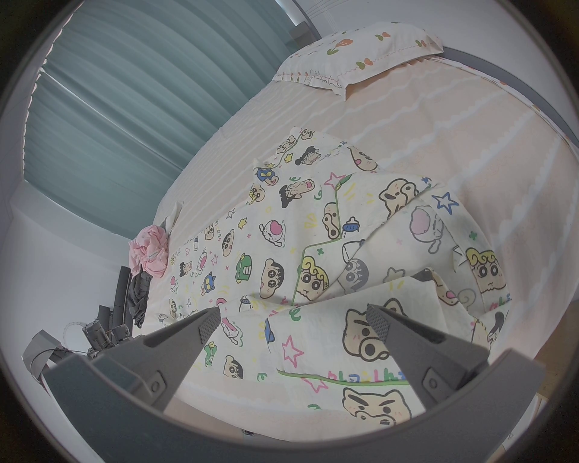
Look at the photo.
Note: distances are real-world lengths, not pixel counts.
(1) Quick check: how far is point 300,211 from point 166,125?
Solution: about 160.9 centimeters
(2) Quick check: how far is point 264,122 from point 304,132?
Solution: about 27.1 centimeters
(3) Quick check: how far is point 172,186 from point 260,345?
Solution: about 153.9 centimeters
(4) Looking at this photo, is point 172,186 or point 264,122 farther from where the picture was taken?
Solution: point 172,186
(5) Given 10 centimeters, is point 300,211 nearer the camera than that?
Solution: no
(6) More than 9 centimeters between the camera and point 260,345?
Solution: yes
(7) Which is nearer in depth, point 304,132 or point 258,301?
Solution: point 258,301
